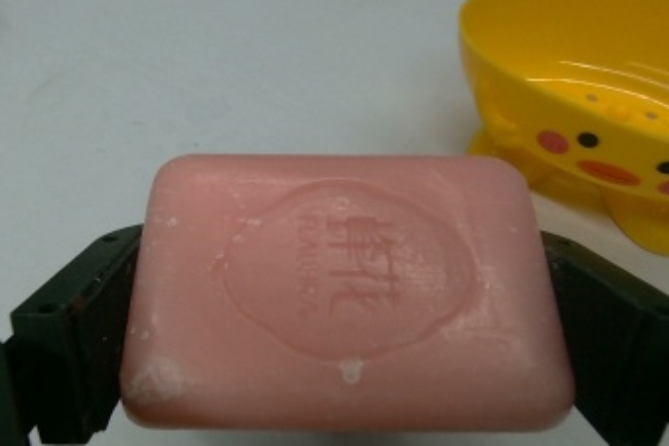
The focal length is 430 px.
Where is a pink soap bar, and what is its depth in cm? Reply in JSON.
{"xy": [344, 302], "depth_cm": 7.2}
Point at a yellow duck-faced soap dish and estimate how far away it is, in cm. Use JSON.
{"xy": [589, 70], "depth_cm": 16.4}
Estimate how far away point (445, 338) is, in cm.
6.9
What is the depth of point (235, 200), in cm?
8.0
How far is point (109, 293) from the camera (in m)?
0.07
